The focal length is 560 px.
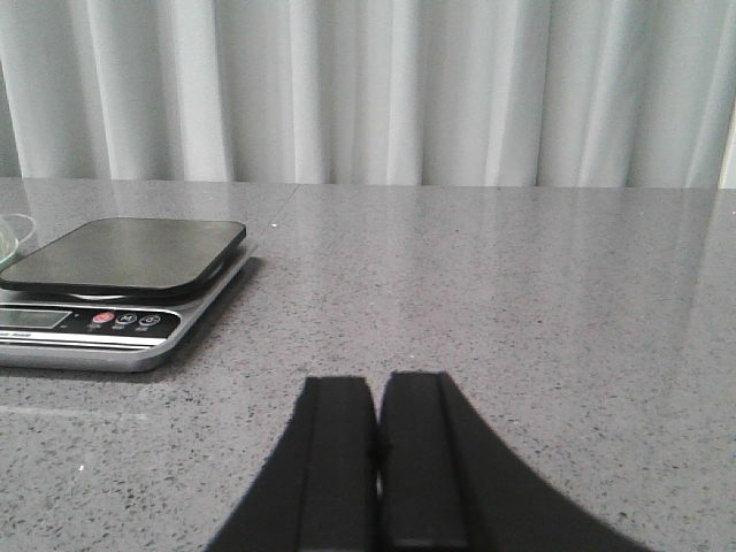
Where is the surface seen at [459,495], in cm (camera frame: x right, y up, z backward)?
(1.3, -3.1, -7.7)

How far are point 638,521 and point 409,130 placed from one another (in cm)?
60.9

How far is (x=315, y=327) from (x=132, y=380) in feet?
0.39

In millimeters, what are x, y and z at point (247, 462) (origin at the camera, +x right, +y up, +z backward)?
(-53, -91, -258)

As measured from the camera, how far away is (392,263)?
0.50 meters

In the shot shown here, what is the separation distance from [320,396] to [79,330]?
0.28 metres

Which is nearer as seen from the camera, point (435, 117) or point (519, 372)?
point (519, 372)

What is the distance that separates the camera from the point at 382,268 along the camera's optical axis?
487 millimetres

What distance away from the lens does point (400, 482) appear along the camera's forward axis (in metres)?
0.08

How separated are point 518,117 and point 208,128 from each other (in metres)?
0.42

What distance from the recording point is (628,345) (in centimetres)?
36.3

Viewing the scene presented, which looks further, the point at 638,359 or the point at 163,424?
the point at 638,359

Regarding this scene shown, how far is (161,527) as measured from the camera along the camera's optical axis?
0.22m

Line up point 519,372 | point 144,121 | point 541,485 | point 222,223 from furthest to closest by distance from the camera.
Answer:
point 144,121 → point 222,223 → point 519,372 → point 541,485

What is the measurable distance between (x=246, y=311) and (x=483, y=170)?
485mm

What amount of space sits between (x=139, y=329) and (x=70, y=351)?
0.121ft

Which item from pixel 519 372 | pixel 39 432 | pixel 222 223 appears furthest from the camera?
pixel 222 223

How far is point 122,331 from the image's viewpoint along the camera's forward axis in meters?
0.33

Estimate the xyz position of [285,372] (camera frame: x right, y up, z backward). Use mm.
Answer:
(-46, -64, -329)

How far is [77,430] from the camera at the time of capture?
0.28m

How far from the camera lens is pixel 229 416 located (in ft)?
0.95

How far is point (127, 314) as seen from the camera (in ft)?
1.15

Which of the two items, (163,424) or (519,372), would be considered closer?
(163,424)
